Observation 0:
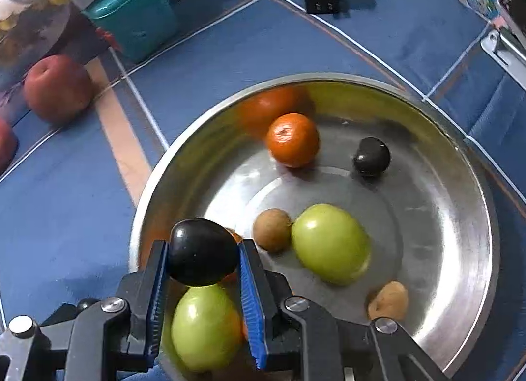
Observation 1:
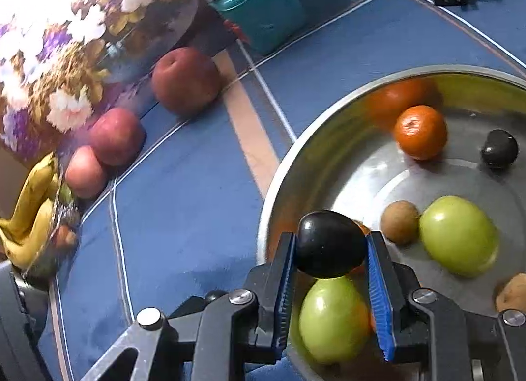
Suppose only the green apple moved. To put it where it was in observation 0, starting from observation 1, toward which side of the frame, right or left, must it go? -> left
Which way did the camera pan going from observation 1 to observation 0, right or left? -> right
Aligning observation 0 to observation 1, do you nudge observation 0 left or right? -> right
